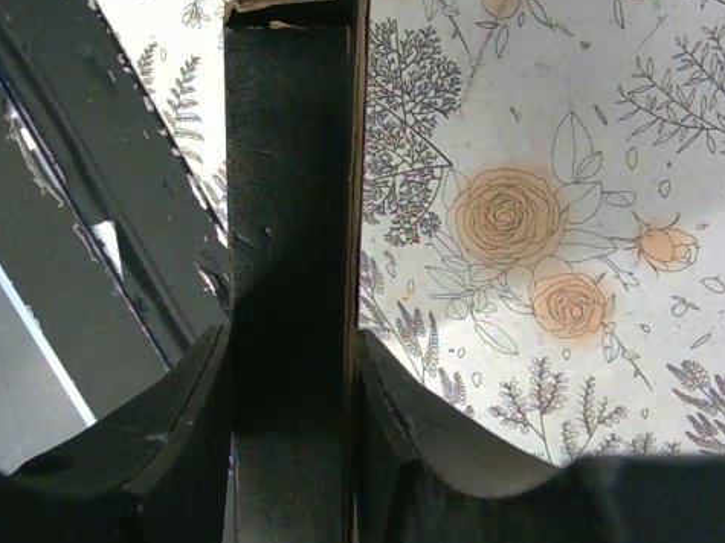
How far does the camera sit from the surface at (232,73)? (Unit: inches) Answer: That's 4.7 in.
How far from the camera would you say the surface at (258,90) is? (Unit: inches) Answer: The camera is 4.7 in from the surface at (258,90).
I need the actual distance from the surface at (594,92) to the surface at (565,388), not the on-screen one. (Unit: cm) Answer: 11.5 cm or so.
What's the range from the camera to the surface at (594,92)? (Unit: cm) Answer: The camera is 23.4 cm from the surface at (594,92).
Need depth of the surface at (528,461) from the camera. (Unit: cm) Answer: I'd say 7.4 cm.
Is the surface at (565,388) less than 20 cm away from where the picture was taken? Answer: No
